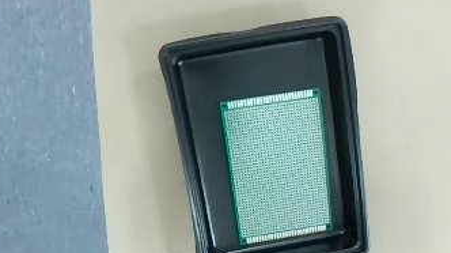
<question>Which is narrower in reality: the black ESD tray at column 296, row 56 or the green board at column 275, row 133?</question>
<answer>The green board.</answer>
<question>what's the camera-frame offset from the green board at column 275, row 133 to the black ESD tray at column 296, row 56 (left/right, up/down, forward/back)? No need to be exact.</question>
<answer>Right 1 cm; up 6 cm; back 2 cm.</answer>
